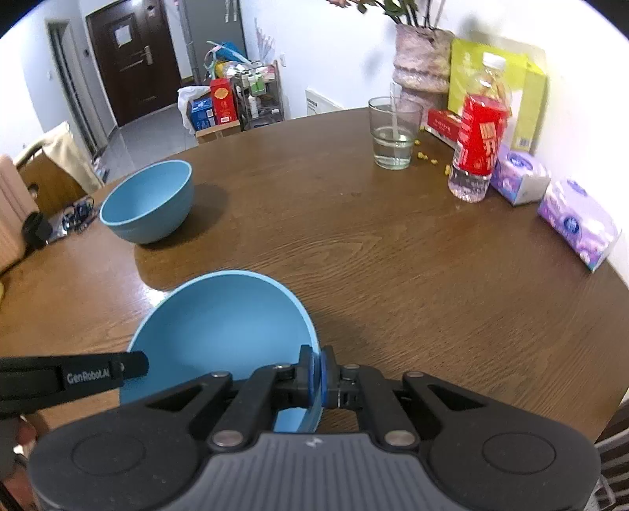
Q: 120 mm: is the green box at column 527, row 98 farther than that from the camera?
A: yep
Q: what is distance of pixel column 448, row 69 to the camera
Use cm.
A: 43.7
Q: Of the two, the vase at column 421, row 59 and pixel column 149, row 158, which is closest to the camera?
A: vase at column 421, row 59
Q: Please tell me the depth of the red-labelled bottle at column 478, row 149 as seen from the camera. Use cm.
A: 31.8
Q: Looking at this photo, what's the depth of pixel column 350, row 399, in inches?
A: 3.7
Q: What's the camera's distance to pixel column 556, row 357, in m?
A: 0.232
